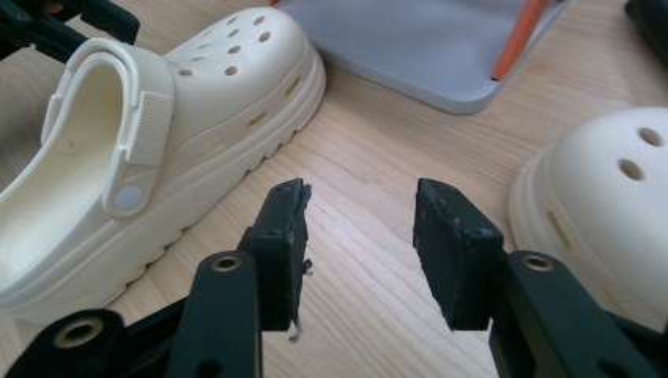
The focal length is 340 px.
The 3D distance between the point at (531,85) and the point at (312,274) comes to 204mm.
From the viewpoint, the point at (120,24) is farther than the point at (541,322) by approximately 217mm.
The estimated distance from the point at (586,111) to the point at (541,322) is 230mm.
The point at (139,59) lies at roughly 170mm from the camera.
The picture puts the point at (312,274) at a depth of 198mm.
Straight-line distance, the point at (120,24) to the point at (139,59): 141mm.
